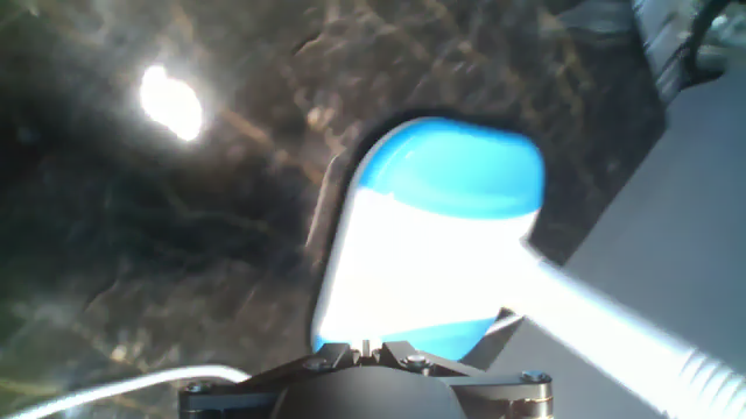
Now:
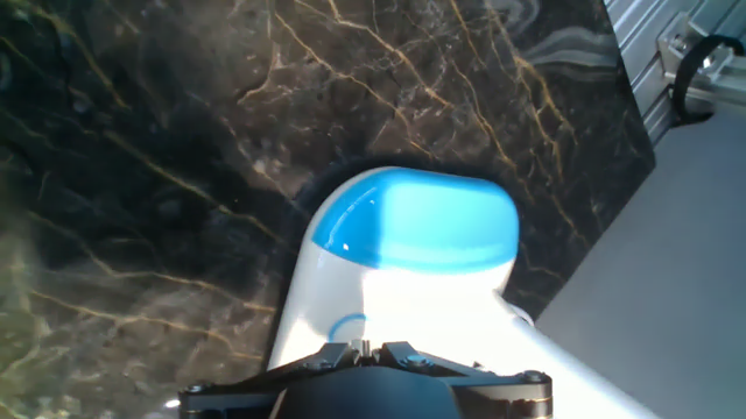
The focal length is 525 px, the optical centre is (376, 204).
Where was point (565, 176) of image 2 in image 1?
[585, 133]
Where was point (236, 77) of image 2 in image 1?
[295, 29]
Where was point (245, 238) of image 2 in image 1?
[300, 182]
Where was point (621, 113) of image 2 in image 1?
[636, 73]
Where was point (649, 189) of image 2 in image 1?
[659, 152]
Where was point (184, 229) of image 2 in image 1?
[248, 172]
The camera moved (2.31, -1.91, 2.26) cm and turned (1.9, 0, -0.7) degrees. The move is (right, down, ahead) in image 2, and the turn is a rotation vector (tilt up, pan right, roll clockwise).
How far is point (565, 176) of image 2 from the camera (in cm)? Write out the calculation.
Match in image 1: (585, 133)
Lens distortion: small
Corrected for the turn = (585, 133) rotated by (-1.9, 0, 0.7) degrees = (585, 153)
Parallax in y = 153 - 176 = -23 px
Pixels from centre = 153 - 204 = -51 px
Depth = (focal length * move down - pixels from centre * move ahead) / parallax = (525 * (-1.91) - (-51) * 2.26) / (-23) = (-1002.75 - (-115.26)) / (-23) = -887.49 / (-23) = 38.6 cm
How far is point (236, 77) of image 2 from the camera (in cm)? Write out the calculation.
Match in image 1: (295, 29)
Lens distortion: small
Corrected for the turn = (295, 29) rotated by (-1.9, 0, 0.7) degrees = (298, 47)
Parallax in x = 298 - 236 = 62 px
Pixels from centre = 298 - 376 = -78 px
Depth = (focal length * move right - pixels from centre * move ahead) / parallax = (525 * 2.31 - (-78) * 2.26) / 62 = (1212.75 - (-176.28)) / 62 = 1389.03 / 62 = 22.4 cm
